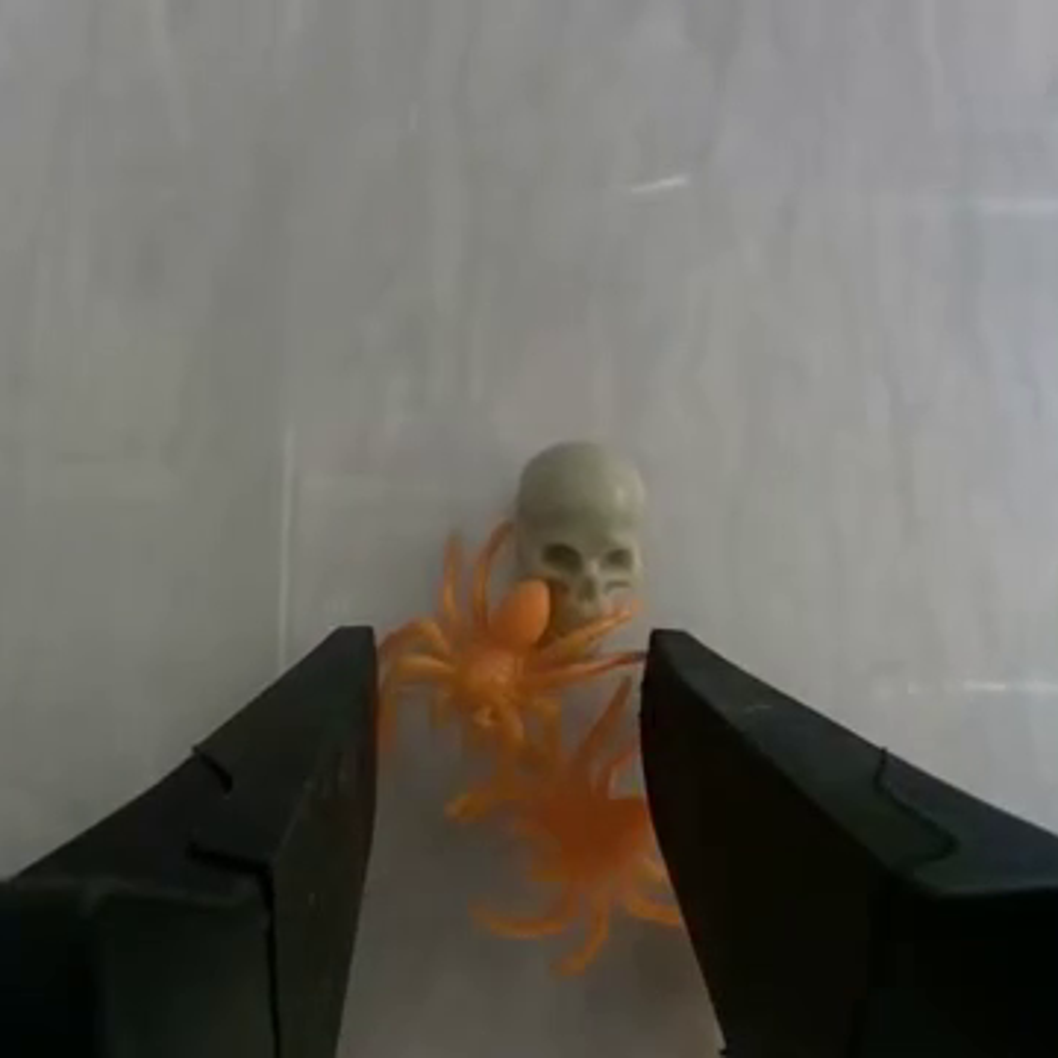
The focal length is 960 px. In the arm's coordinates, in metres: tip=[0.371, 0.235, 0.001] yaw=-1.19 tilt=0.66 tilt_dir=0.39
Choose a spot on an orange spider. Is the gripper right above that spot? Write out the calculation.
Orange spider: at (498, 653)
Going straight down, the gripper lands at: (526, 690)
Error right in the picture ≈ -0.004 m
Error up in the picture ≈ 0.004 m
Picture right, in the arm's axes = (cos(yaw), sin(yaw)) = (cos(-1.19), sin(-1.19)) = (0.372, -0.928)
Picture up, in the arm's axes = (-sin(yaw), cos(yaw)) = (0.928, 0.372)
Move = error right × picture right + error up × picture up = -0.004 × (0.372, -0.928) + 0.004 × (0.928, 0.372) = (0.002, 0.005) m
New position = tip + move = (0.371, 0.235) + (0.002, 0.005) = (0.373, 0.240) m
Distance to move = √(0.002² + 0.005²) = 0.005 m
Lined up (within 0.02 m)? 0.005 < 0.02, so yes
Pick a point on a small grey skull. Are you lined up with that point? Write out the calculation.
Small grey skull: at (580, 524)
Going straight down, the gripper lands at: (526, 690)
Error right in the picture ≈ 0.007 m
Error up in the picture ≈ 0.020 m
Picture right, in the arm's axes = (cos(yaw), sin(yaw)) = (cos(-1.19), sin(-1.19)) = (0.372, -0.928)
Picture up, in the arm's axes = (-sin(yaw), cos(yaw)) = (0.928, 0.372)
Move = error right × picture right + error up × picture up = 0.007 × (0.372, -0.928) + 0.020 × (0.928, 0.372) = (0.021, 0.001) m
New position = tip + move = (0.371, 0.235) + (0.021, 0.001) = (0.392, 0.236) m
Distance to move = √(0.021² + 0.001²) = 0.021 m
Lined up (within 0.02 m)? 0.021 ≥ 0.02, so no
